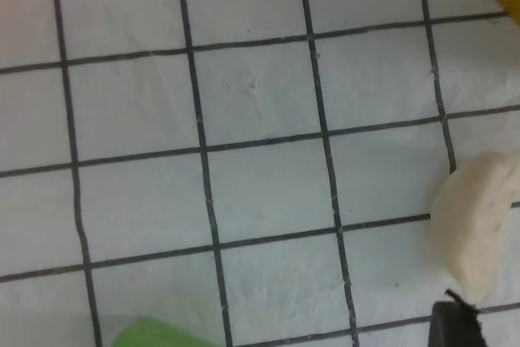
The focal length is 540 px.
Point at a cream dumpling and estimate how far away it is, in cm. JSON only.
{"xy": [477, 220], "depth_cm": 20.4}
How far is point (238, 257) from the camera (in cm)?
21.2
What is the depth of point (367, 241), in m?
0.217
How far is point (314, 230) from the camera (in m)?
0.216
